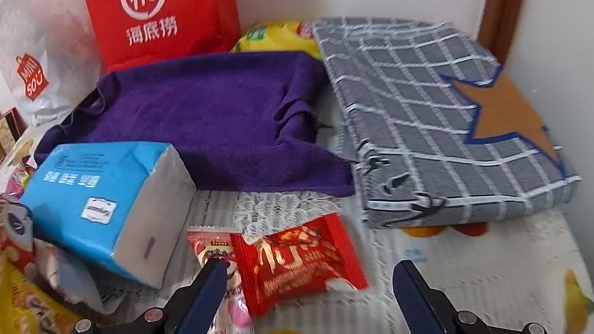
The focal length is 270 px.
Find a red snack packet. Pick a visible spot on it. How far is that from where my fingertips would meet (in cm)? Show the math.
Where the fingertips would meet: at (311, 266), depth ≈ 12.9 cm
Red snack packet: at (312, 258), depth ≈ 14.0 cm
Ahead = object depth - fingertip depth = 14.0 - 12.9 = 1.1 cm
Right of the fingertips ≈ 0.1 cm
Down from the fingertips ≈ -0.1 cm
Total distance = sqrt(ahead^2 + right^2 + down^2) = sqrt(1.1^2 + 0.1^2 + (-0.1)^2) = 1.1 cm
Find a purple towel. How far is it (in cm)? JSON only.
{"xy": [238, 118], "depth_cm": 25.5}
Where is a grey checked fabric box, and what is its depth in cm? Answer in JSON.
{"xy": [416, 165], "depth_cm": 17.0}
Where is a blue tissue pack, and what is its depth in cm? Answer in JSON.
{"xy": [114, 204], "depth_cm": 11.9}
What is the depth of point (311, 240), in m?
0.15
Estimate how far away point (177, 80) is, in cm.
32.3
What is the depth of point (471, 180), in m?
0.17
